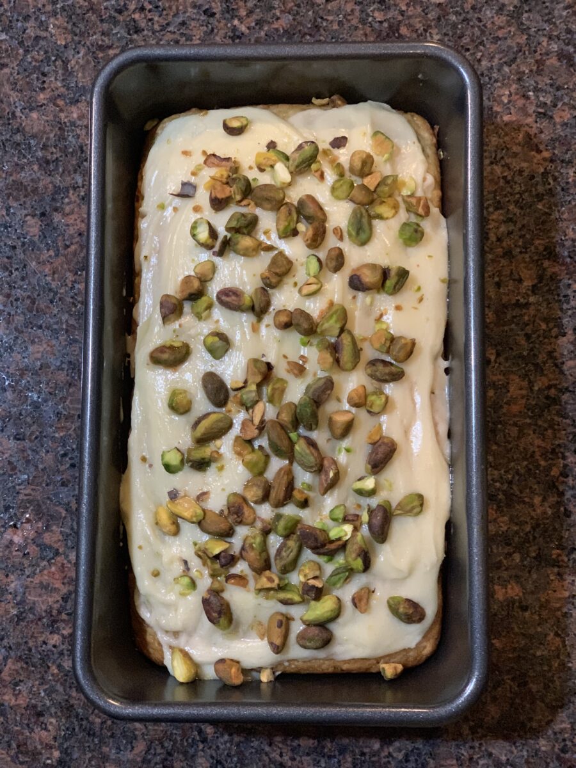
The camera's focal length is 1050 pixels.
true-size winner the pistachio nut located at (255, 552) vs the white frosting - the white frosting
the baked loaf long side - 20.9 cm
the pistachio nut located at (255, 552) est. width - 1.0 cm
